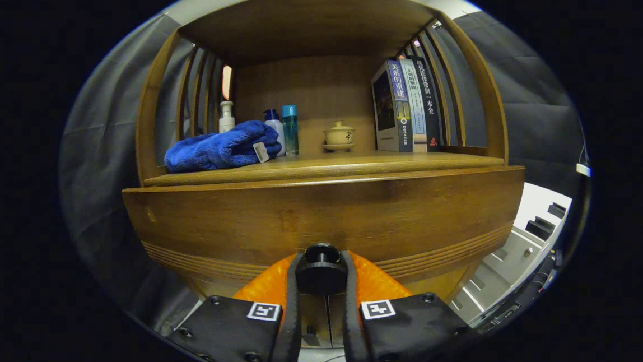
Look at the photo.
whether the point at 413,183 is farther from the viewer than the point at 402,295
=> Yes
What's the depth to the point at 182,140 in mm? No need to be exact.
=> 264
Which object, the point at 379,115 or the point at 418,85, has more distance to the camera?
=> point at 379,115
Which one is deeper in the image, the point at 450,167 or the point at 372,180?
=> point at 450,167
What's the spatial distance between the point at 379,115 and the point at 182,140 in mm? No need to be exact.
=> 476
